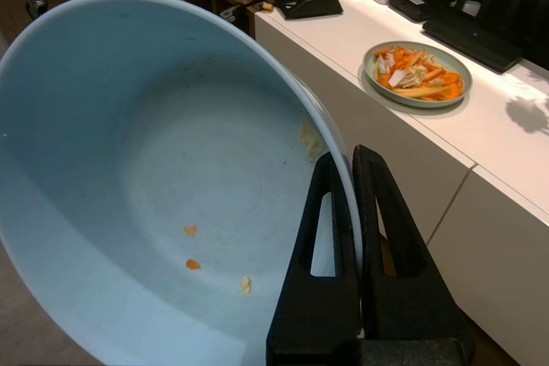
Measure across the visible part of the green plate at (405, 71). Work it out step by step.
Real span: about 20.1 cm
Edge pixels: (363, 61), (470, 88)
Apparent span = sqrt((470 - 363)^2 + (88 - 61)^2) = 110 px
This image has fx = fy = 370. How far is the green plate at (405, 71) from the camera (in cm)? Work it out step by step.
Depth = focal length * real span / apparent span = 370 * 20.1 / 110 = 67.6 cm
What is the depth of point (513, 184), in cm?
53.7
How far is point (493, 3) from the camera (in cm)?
79.8
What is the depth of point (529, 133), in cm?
62.3
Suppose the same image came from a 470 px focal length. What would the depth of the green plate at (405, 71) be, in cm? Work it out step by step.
Depth = focal length * real span / apparent span = 470 * 20.1 / 110 = 85.9 cm
